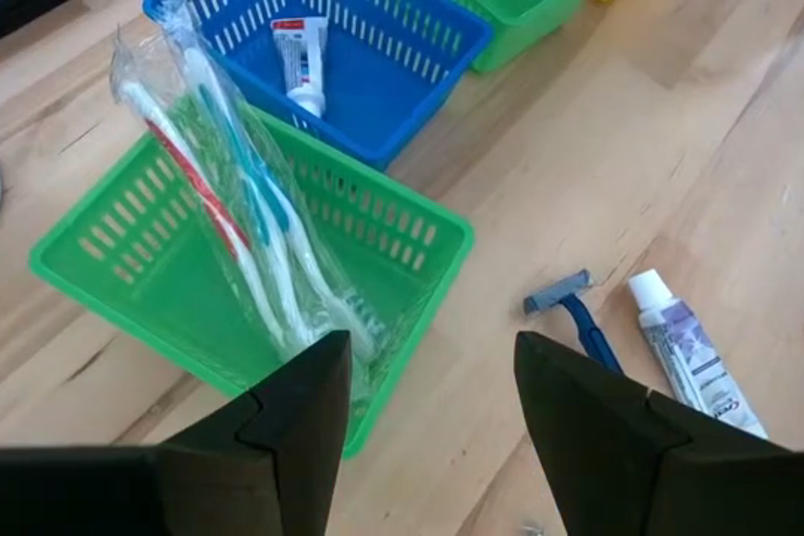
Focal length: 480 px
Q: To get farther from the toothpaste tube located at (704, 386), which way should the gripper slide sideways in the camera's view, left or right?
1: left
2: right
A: 1
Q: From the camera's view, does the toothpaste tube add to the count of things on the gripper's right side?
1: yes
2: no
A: 1
